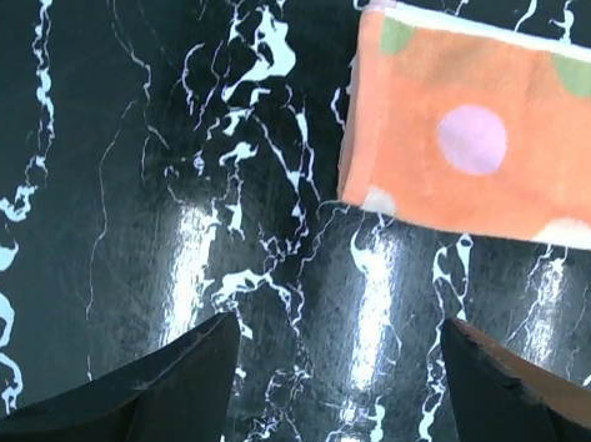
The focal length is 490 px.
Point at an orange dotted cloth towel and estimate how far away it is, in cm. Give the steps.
Location: (485, 129)
Endpoints: (532, 239), (572, 46)
Span in pixels = √((572 − 532)² + (239 − 46)²) = 197 px
True span ≈ 12.3 cm
Distance from the camera = focal length × true span ÷ span in pixels = 490 × 12.3 ÷ 197 = 30.6 cm
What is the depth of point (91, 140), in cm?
27.7
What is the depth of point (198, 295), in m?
0.295
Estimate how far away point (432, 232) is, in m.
0.309
